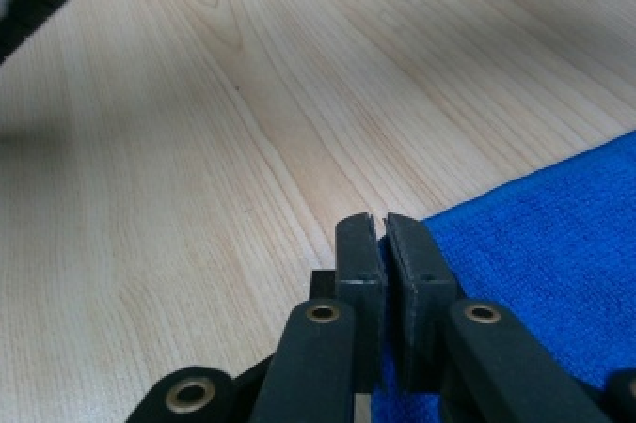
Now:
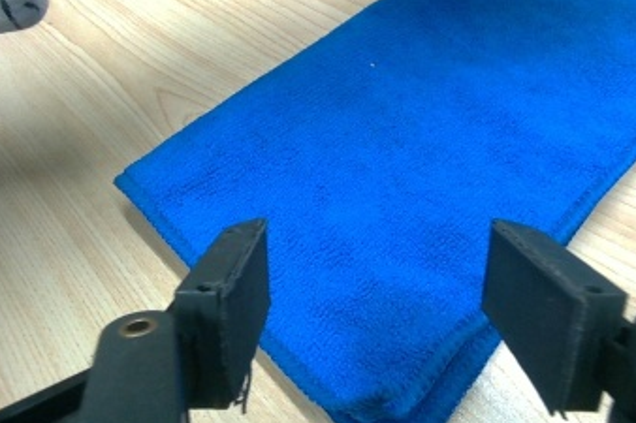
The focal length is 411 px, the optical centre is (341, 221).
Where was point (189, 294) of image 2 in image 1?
on the gripper
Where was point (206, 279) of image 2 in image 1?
on the gripper
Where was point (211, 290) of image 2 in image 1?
on the gripper
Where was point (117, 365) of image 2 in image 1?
on the gripper
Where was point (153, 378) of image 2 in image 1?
on the gripper
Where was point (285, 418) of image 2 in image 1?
out of view
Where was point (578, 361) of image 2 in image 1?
on the gripper
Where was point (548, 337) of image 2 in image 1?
on the gripper
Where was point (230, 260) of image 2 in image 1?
on the gripper
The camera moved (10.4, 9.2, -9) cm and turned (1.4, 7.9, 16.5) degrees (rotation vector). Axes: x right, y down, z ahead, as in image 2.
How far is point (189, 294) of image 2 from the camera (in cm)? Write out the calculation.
Match in image 1: it moves with the camera, so can't triangulate
Depth by eye: about 6.6 cm
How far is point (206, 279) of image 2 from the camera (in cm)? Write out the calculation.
Match in image 1: it moves with the camera, so can't triangulate
Depth by eye: about 7.0 cm
